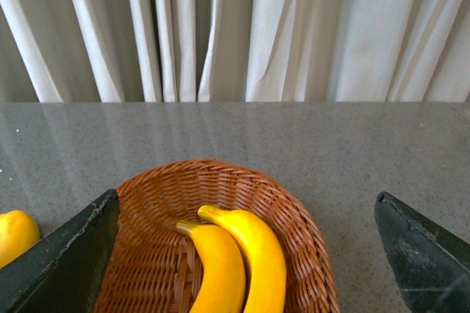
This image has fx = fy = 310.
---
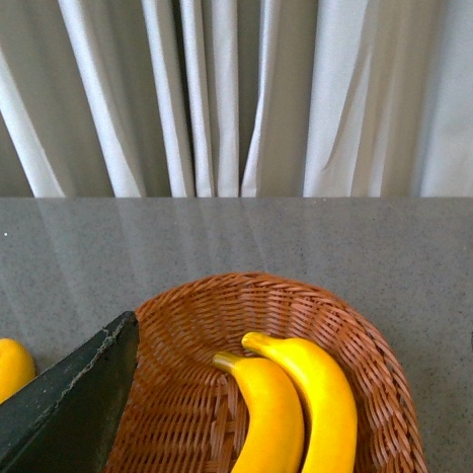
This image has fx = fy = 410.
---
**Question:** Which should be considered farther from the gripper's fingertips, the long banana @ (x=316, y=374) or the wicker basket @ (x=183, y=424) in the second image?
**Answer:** wicker basket

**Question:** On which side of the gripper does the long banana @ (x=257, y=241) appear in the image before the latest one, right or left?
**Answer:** right

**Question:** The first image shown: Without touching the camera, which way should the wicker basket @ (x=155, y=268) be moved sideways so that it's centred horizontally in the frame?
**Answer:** right

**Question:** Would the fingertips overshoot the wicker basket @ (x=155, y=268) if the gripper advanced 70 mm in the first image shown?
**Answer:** no

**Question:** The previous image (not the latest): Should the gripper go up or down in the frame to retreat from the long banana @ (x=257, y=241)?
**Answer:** up

